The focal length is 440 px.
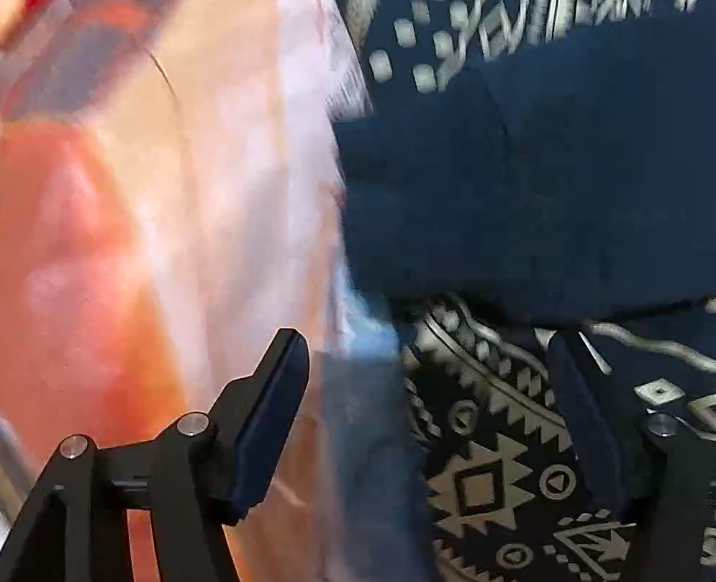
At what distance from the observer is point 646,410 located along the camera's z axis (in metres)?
0.073

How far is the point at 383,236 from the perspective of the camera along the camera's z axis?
0.142 meters

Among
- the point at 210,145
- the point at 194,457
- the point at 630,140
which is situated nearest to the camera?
the point at 194,457

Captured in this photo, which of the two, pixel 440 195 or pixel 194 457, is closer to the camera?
pixel 194 457

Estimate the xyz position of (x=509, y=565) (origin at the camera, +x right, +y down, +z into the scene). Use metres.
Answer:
(0.046, 0.096, 0.124)

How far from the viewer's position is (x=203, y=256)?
0.476 feet

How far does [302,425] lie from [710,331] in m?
0.143

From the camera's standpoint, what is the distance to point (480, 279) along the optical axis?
138mm

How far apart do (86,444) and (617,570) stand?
0.505 ft

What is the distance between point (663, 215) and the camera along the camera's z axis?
0.112 metres

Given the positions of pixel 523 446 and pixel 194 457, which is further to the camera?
pixel 523 446

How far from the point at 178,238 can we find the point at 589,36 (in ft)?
0.543

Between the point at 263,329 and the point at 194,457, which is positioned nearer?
the point at 194,457

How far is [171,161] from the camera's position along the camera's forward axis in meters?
0.143

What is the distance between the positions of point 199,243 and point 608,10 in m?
0.193

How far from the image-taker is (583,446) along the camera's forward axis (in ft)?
0.263

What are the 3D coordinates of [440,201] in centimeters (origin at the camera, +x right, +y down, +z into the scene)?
(2.6, -2.8, 13.7)

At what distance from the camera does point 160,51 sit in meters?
0.146

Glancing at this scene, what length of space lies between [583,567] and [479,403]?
0.071 metres

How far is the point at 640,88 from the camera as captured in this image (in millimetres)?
114

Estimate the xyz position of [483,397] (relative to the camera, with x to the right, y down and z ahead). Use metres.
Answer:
(0.040, 0.036, 0.140)

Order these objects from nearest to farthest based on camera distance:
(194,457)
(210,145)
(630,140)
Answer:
(194,457) < (630,140) < (210,145)

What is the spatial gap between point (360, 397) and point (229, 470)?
3.56 inches
